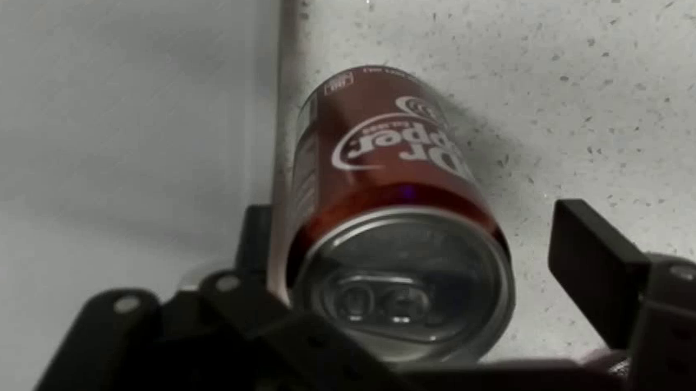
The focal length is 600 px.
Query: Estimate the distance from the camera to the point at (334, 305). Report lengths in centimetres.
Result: 14.7 cm
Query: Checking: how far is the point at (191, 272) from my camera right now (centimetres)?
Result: 25.8 cm
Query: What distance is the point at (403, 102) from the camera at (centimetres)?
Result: 18.9 cm
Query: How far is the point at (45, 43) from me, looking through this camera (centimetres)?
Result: 20.9 cm
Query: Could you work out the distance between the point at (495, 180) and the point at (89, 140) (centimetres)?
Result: 16.4 cm
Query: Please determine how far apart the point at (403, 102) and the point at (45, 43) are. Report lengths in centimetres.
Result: 13.1 cm
